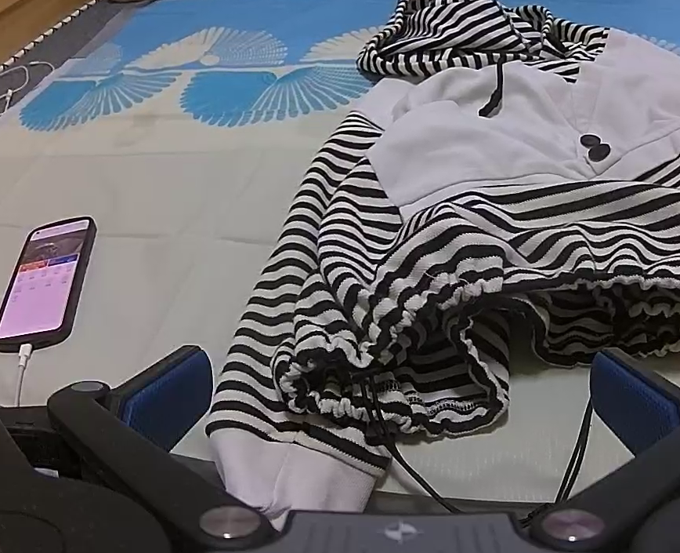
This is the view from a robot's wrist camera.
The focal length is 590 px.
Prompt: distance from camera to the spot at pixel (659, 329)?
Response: Close to 0.341m.

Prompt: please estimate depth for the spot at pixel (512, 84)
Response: Estimated at 0.571m.

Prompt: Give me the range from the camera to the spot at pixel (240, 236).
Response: Depth: 0.501m.

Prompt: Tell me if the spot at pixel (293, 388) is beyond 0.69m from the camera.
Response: No.

